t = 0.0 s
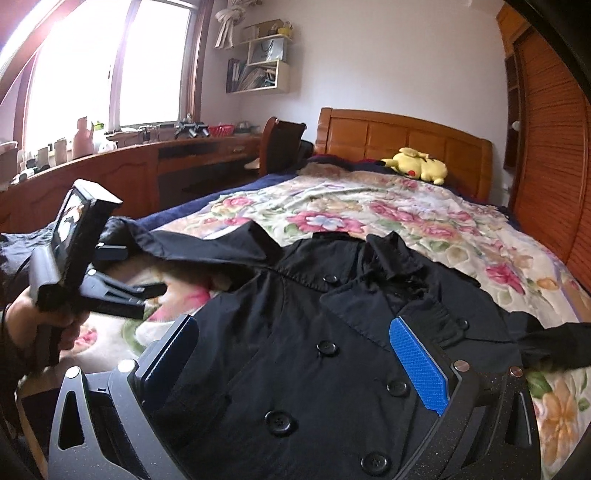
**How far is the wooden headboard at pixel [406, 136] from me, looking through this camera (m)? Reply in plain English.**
The range from the camera to the wooden headboard at pixel [406, 136] is 1.34 metres.

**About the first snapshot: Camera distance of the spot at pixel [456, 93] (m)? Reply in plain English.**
The range from the camera to the spot at pixel [456, 93] is 1.11 metres.

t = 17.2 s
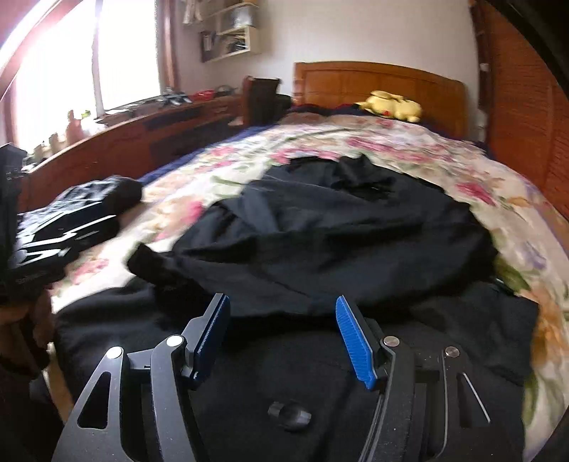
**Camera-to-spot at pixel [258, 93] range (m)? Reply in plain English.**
The camera's distance to the spot at pixel [258, 93] comes out to 1.02 metres.

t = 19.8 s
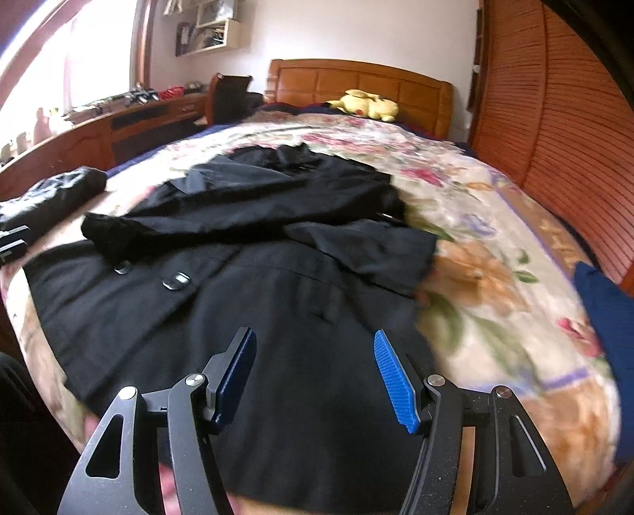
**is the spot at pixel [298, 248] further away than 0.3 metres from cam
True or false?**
false

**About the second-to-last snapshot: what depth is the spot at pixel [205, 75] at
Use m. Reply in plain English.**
The depth of the spot at pixel [205, 75] is 1.55 metres.

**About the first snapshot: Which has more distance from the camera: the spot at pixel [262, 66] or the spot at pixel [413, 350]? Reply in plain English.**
Of the spot at pixel [413, 350] and the spot at pixel [262, 66], the one farther from the camera is the spot at pixel [262, 66].

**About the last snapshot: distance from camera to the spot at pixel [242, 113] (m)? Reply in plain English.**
The spot at pixel [242, 113] sits 1.22 metres from the camera.

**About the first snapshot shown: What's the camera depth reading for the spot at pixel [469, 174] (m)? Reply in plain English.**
The depth of the spot at pixel [469, 174] is 1.25 metres.

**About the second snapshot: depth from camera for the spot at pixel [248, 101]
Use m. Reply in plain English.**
The spot at pixel [248, 101] sits 0.97 metres from the camera.

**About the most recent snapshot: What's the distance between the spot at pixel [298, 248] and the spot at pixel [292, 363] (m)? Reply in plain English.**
The actual distance between the spot at pixel [298, 248] and the spot at pixel [292, 363] is close to 0.11 metres.

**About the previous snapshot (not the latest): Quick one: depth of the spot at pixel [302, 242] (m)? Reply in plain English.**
The spot at pixel [302, 242] sits 0.21 metres from the camera.

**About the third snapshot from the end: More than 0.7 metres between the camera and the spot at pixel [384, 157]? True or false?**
true

